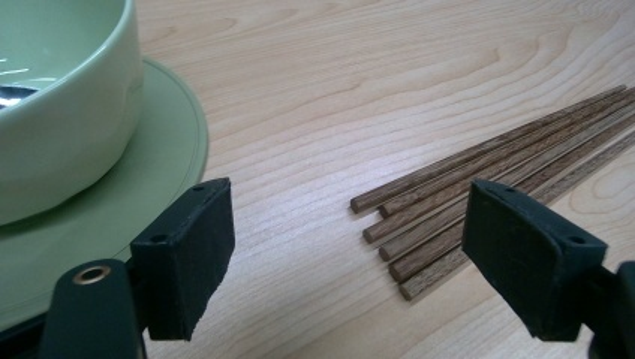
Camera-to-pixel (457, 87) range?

8.8 inches

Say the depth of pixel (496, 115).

8.3 inches

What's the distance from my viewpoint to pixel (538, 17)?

11.9 inches

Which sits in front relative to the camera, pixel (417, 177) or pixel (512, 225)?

pixel (512, 225)

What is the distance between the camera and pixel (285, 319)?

4.9 inches

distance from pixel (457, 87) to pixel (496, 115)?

1.3 inches

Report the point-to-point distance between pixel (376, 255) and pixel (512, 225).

3.0 inches

